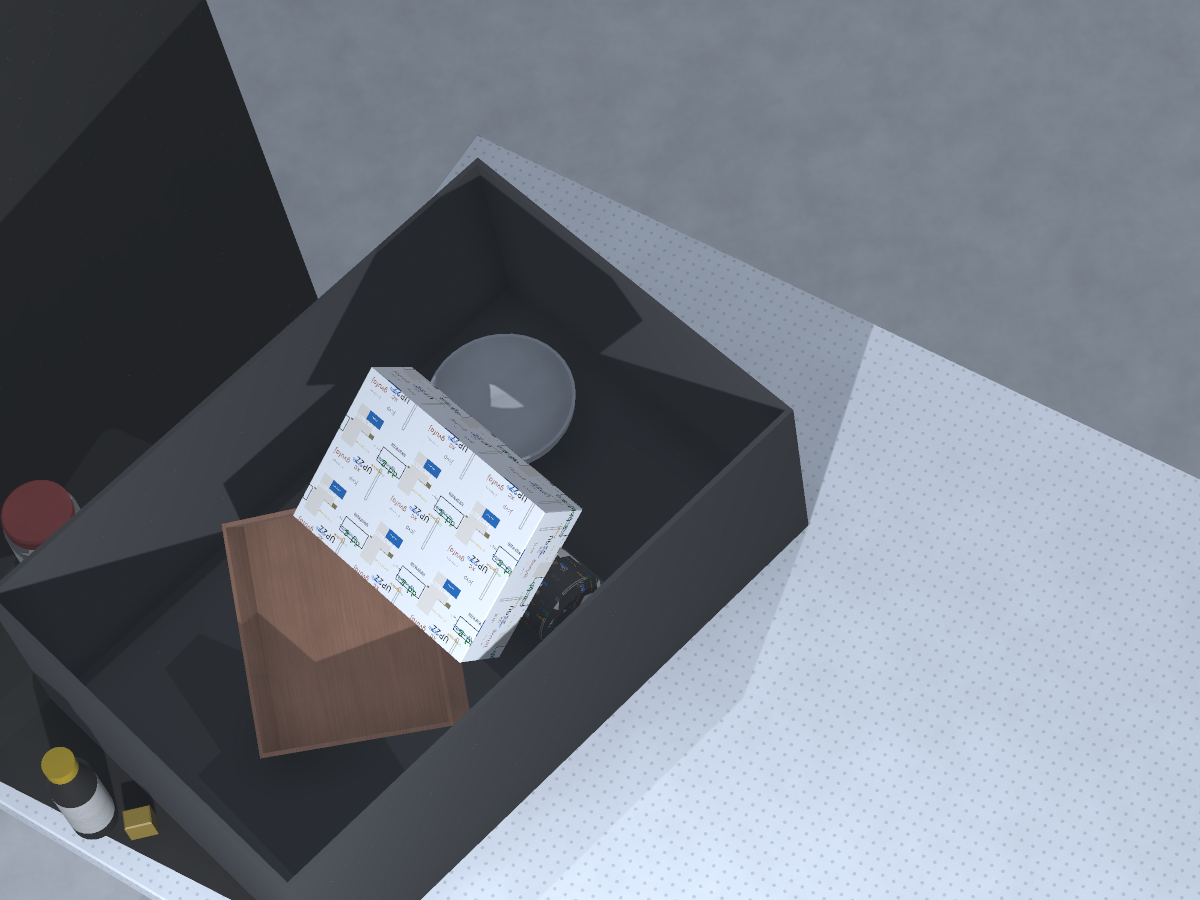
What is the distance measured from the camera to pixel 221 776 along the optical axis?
2.913 m

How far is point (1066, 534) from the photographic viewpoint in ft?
9.625

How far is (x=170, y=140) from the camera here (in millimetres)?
3419

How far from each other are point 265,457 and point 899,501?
0.590 metres

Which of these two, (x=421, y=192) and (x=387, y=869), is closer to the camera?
(x=387, y=869)

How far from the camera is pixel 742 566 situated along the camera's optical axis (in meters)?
2.911

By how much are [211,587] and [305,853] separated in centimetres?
28.9

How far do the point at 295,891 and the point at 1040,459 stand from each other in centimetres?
82.2

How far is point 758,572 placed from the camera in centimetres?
294.9

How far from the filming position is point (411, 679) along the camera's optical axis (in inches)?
112.07

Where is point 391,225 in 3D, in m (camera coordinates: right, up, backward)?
(-0.264, 0.285, -4.065)

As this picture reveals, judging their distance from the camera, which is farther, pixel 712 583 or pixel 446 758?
pixel 712 583

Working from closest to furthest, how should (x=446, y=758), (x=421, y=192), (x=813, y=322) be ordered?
(x=446, y=758)
(x=813, y=322)
(x=421, y=192)

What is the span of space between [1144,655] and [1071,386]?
1010 mm

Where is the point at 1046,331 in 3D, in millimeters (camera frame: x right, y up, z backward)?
(541, 143, -3881)

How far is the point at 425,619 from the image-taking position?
107.59 inches

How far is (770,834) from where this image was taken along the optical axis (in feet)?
9.279

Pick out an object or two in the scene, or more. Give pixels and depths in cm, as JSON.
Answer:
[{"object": "box", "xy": [436, 513], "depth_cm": 272.4}, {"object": "bottle", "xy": [79, 794], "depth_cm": 282.2}]
